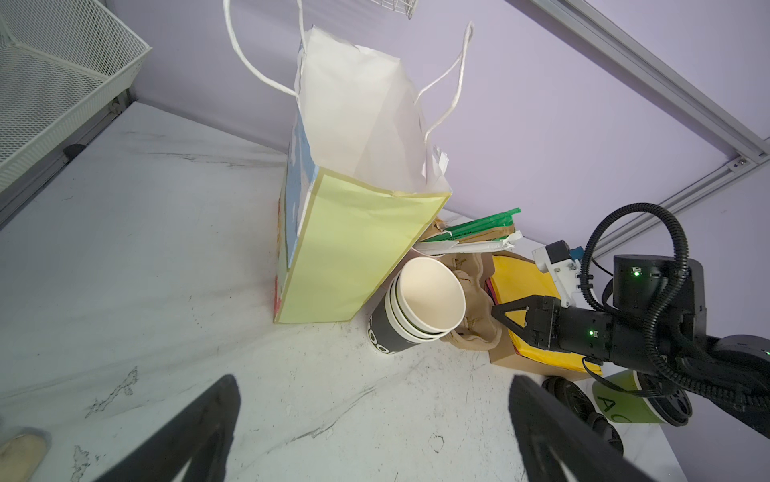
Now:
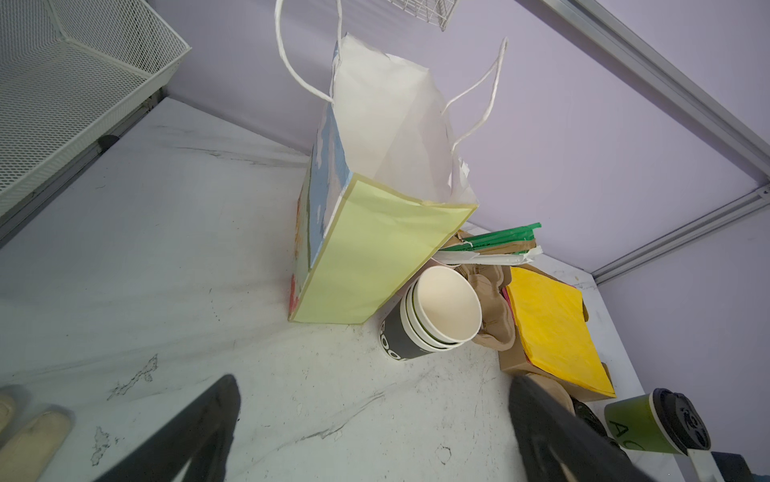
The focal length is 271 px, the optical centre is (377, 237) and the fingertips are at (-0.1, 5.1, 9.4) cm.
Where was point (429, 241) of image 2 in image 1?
[406, 232]
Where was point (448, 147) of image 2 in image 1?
[421, 137]
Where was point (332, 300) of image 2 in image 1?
[315, 298]
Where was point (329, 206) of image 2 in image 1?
[301, 203]
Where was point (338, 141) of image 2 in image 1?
[303, 135]
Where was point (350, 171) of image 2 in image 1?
[316, 166]
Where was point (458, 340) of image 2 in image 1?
[444, 329]
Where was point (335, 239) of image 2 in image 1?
[310, 237]
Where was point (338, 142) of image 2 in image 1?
[304, 137]
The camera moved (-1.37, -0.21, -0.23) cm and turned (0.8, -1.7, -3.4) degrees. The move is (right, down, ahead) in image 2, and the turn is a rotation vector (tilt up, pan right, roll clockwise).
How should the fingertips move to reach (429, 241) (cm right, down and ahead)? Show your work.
Match in image 1: (406, 232)
Lens distortion: small
Corrected for the turn = (406, 232) rotated by (-0.8, 1.7, 3.4) degrees = (414, 238)
Shift in x = 414 − 429 = -15 px
Pixels from centre = 414 − 377 = 37 px
Depth = (focal length × move right − pixels from centre × move ahead) ÷ shift = (271 × (-1.37) − 37 × (-0.23)) ÷ (-15) = (-371.27 − (-8.51)) ÷ (-15) = -362.76 ÷ (-15) = 24.2 cm
Right of the camera = (x − centre x) × depth ÷ focal length = (429 − 377) × 24.2 ÷ 271 = 4.6 cm
Down from the camera = (y − centre y) × depth ÷ focal length = (241 − 237) × 24.2 ÷ 271 = 0.4 cm
Offset = (right, down, depth) − fingertips = (4.6, 0.4, 24.2) − (-0.1, 5.1, 9.4) = (4.7, -4.7, 14.8) cm
If I closed now, would that point be between the fingertips? no
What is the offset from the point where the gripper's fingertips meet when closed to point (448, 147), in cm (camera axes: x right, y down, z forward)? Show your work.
Match in image 1: (421, 137)
Lens distortion: small
Corrected for the turn = (421, 137) rotated by (-0.8, 1.7, 3.4) degrees = (435, 144)
Shift in x = 435 − 448 = -13 px
Pixels from centre = 435 − 377 = 58 px
Depth = (focal length × move right − pixels from centre × move ahead) ÷ shift = (271 × (-1.37) − 58 × (-0.23)) ÷ (-13) = (-371.27 − (-13.34)) ÷ (-13) = -357.93 ÷ (-13) = 27.5 cm
Right of the camera ≈ 7.2 cm
Down from the camera ≈ -8.5 cm
Offset = (right, down, depth) − fingertips = (7.2, -8.5, 27.5) − (-0.1, 5.1, 9.4) = (7.3, -13.6, 18.1) cm
If I closed now, would that point be between the fingertips? no
